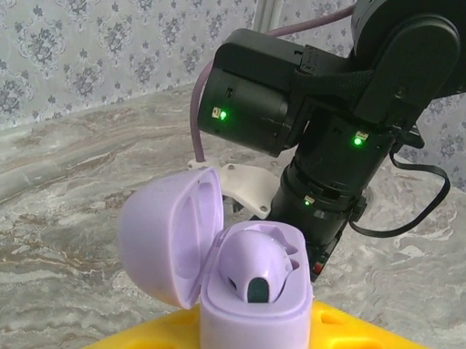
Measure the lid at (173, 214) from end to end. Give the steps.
Real size ≈ 2.7 cm
Endpoints: (146, 292), (189, 171)
Apparent size = √((189 − 146)² + (292 − 171)²) = 128 px
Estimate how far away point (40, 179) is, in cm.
43.8
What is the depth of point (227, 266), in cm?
6.4
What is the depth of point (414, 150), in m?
0.726
